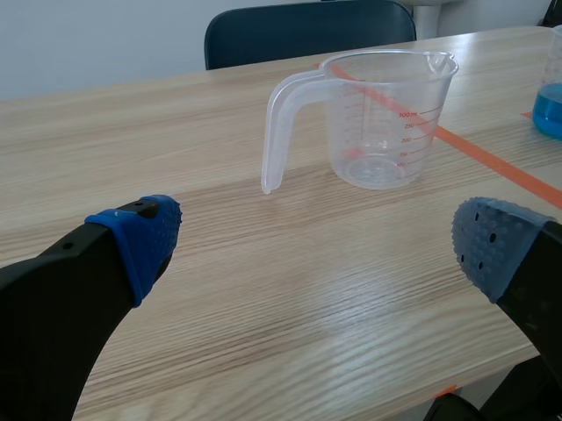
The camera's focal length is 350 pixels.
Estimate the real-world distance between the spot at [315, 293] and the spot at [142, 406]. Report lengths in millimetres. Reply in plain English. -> As the crow flies, the spot at [315, 293] to the spot at [142, 406] is 99 mm.
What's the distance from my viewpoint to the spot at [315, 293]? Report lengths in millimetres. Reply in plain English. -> The distance between the lens and the spot at [315, 293] is 193 mm.
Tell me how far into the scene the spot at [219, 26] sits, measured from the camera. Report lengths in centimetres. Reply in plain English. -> From the viewpoint of this photo, the spot at [219, 26] is 66.8 cm away.
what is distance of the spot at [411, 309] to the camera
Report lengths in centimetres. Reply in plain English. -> The range from the camera to the spot at [411, 309] is 18.0 cm.
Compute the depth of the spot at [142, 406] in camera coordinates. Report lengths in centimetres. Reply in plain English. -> From the viewpoint of this photo, the spot at [142, 406] is 14.8 cm away.
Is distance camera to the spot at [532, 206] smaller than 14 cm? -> No
